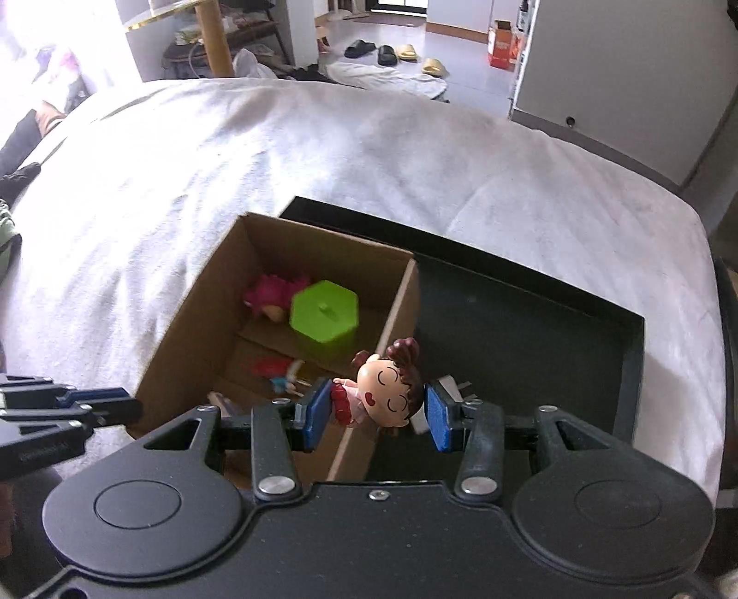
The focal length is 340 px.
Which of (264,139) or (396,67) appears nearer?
(264,139)

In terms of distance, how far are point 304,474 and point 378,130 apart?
495 millimetres

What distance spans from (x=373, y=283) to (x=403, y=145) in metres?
0.31

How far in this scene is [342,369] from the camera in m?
0.29

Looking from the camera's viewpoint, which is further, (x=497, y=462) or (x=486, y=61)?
(x=486, y=61)

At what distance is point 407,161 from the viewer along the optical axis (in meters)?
0.47

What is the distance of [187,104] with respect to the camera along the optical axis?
2.032ft

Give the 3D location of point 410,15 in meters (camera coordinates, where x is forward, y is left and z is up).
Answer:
(2.296, -0.302, 2.616)

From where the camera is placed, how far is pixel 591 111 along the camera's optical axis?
43.88 inches

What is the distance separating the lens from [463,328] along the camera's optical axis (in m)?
0.33

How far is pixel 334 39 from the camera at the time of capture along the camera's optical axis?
1.89 meters

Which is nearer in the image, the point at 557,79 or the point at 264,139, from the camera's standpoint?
the point at 264,139

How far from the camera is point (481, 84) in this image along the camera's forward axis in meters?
1.55

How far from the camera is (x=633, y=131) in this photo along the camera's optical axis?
106.5 centimetres

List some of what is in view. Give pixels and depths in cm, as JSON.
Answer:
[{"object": "tray", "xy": [531, 332], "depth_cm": 32.0}, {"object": "grey cabinet", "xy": [622, 69], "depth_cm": 86.7}, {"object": "small doll", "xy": [387, 387], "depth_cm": 13.0}, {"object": "green container", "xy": [324, 318], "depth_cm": 26.6}, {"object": "orange carton", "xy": [502, 44], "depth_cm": 153.5}, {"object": "white blanket", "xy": [323, 152], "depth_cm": 48.3}]

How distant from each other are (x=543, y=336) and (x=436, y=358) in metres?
0.12

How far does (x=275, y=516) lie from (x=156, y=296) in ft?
1.29

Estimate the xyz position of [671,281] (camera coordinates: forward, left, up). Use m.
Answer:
(0.354, -0.418, 0.032)
